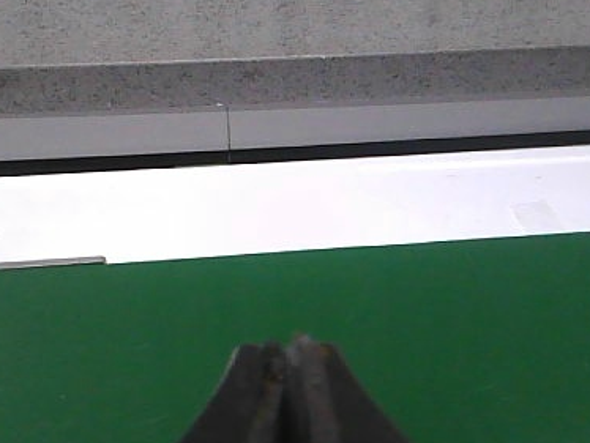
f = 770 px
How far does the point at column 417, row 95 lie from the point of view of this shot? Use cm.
61.1
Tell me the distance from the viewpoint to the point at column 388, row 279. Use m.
0.426
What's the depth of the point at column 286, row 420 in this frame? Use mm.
105
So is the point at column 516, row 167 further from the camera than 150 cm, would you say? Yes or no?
No
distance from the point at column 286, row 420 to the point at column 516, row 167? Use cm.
56.8
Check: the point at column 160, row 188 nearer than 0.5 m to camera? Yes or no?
No
